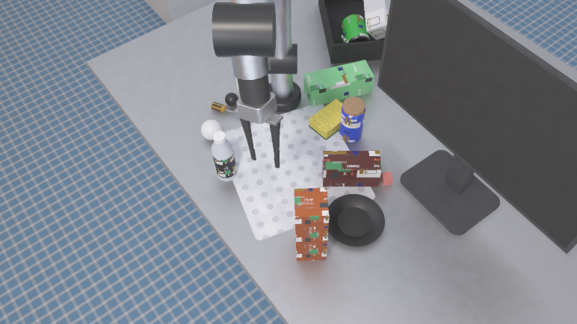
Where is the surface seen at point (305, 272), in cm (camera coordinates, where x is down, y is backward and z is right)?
(26.0, -123.2, 4.0)

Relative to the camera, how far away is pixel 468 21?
3.241 feet

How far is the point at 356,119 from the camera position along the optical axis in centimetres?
136.0

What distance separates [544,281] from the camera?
120.0 centimetres

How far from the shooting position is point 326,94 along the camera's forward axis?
1503 millimetres

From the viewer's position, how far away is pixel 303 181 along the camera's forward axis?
1379mm

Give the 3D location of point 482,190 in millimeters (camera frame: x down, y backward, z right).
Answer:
(74, -1335, 501)

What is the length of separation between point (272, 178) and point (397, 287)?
0.42 metres

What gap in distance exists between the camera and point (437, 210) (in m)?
1.30

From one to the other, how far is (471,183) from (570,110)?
0.48 metres

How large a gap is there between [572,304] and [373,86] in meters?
0.79

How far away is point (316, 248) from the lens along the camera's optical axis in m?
1.19

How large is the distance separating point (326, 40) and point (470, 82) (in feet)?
2.33

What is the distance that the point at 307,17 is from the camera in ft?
5.78

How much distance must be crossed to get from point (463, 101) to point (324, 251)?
18.05 inches

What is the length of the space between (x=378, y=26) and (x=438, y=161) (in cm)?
46.0

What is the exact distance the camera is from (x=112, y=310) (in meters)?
2.00

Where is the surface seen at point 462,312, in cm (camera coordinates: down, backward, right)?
(33.8, -116.5, 39.0)
